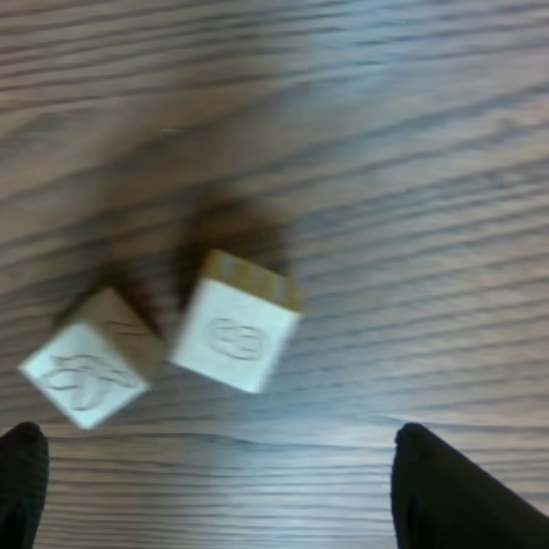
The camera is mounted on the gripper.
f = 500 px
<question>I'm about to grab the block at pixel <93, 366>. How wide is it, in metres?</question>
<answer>Around 0.039 metres</answer>
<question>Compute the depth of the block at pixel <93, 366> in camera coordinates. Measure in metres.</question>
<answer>Around 0.154 metres</answer>
